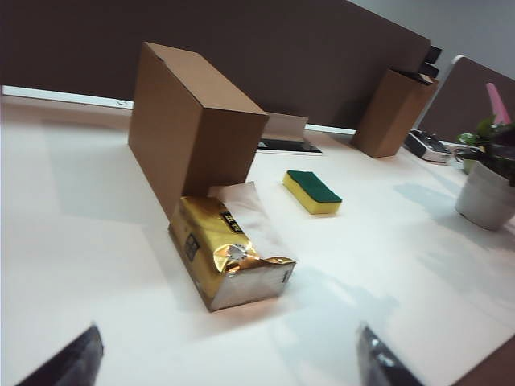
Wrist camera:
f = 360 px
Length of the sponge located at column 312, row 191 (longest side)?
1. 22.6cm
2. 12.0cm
2
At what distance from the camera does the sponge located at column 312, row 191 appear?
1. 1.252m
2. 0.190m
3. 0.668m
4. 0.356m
3
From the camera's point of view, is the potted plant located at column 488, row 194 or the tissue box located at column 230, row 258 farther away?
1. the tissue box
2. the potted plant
2
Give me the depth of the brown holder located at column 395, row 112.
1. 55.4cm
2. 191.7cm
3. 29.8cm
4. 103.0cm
4
